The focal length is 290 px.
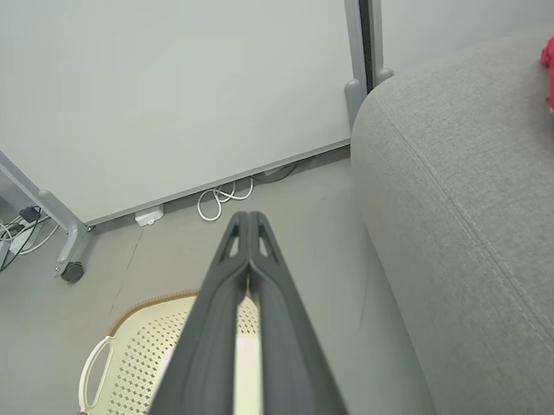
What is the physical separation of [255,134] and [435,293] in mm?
614

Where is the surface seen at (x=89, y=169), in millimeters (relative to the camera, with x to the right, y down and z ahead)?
(-550, -111, 775)

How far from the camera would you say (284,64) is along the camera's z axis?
2.167 ft

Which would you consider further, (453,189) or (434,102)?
(434,102)

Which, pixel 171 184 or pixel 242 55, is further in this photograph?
pixel 171 184

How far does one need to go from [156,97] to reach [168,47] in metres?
0.122

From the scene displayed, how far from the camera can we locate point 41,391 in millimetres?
587

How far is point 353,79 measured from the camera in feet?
2.320

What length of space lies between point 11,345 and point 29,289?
208 millimetres

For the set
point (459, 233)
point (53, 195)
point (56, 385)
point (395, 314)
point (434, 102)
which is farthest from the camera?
point (53, 195)

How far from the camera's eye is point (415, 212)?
29.5 cm

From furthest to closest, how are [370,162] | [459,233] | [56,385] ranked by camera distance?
[56,385]
[370,162]
[459,233]

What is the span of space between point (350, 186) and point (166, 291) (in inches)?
22.35

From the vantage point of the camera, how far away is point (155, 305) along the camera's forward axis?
496 mm

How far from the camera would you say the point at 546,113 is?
261mm

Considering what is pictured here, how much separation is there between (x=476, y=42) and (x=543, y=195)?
65.9 cm

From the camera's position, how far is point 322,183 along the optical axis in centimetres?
83.9

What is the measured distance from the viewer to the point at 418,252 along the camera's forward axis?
0.949 feet

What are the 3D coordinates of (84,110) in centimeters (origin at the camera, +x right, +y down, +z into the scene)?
(-48.7, -24.7, 66.1)

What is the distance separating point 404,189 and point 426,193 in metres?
0.032

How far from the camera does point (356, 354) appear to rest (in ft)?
1.642

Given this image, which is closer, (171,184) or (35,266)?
(171,184)

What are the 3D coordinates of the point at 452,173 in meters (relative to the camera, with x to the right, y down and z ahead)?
(0.161, -0.031, 0.270)
